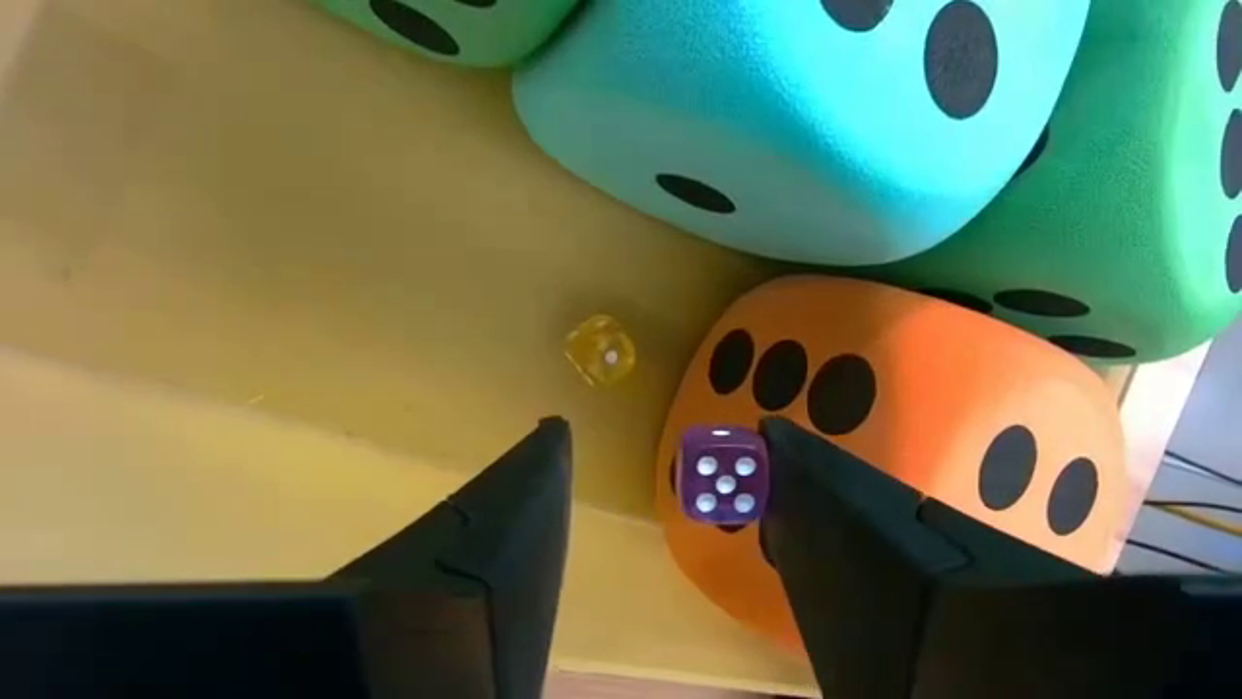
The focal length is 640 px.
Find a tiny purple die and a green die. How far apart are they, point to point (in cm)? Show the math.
Tiny purple die: at (722, 455), depth ≈ 9.9 cm
Green die: at (1097, 255), depth ≈ 11.7 cm
Difference across the image ≈ 8.0 cm
Depth difference = 11.7 - 9.9 = 1.8 cm
Straight-line distance = √(difference across the image² + depth difference²) = √(8.0² + 1.8²) = 8.2 cm
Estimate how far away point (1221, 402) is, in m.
0.418
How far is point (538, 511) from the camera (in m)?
0.078
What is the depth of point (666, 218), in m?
0.160
